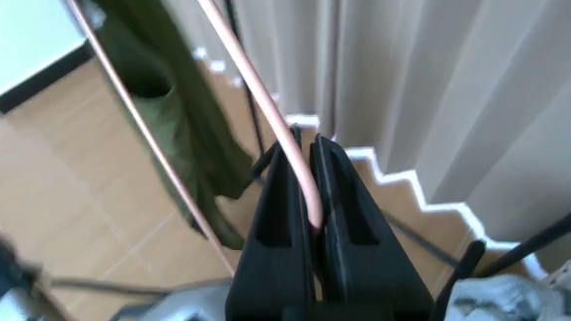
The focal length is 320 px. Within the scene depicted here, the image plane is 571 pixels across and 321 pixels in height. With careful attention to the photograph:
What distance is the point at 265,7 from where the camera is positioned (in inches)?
35.81

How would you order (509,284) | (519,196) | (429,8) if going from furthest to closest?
(519,196)
(429,8)
(509,284)

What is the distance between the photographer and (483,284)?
45.7cm

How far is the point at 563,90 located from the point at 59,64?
1938 millimetres

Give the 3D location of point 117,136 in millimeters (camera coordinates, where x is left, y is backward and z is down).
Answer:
(694, -1316, -100)

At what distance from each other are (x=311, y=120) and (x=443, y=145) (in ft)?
1.463

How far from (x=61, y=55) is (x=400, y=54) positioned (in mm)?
1659

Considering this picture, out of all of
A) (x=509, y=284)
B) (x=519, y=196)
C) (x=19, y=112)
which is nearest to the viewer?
(x=509, y=284)

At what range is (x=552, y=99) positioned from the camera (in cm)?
59.1

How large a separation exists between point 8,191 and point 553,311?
5.534 feet

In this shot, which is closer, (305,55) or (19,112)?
(305,55)

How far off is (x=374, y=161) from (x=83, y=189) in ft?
3.586

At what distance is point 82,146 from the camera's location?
1.318m

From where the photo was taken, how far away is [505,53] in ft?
2.005

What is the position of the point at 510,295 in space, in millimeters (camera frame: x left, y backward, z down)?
(-309, -437, 187)

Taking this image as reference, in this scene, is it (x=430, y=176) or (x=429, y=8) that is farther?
(x=430, y=176)

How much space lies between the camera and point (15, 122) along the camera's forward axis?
4.728 ft

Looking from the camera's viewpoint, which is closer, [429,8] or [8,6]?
[429,8]

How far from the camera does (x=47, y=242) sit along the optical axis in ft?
3.685

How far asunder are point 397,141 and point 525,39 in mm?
425

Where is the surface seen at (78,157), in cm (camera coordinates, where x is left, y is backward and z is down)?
(84.5, -129.2, -1.4)

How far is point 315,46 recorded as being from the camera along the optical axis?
2.853ft

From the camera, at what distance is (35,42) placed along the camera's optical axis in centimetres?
150.2
